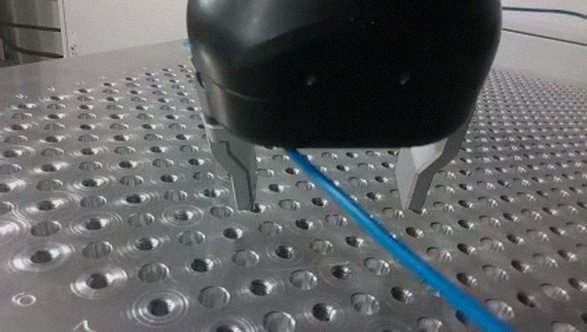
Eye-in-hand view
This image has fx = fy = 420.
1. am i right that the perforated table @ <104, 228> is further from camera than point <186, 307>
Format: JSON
{"result": true}
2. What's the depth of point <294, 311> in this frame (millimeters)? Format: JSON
{"result_mm": 119}
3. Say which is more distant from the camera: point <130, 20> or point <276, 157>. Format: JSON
{"result": "point <130, 20>"}
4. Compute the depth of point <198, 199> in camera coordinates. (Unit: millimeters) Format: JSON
{"result_mm": 163}
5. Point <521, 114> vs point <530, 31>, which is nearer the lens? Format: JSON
{"result": "point <521, 114>"}
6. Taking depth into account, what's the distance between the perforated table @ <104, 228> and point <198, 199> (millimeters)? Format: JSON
{"result_mm": 36}
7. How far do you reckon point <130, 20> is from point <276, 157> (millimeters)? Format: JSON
{"result_mm": 1346}
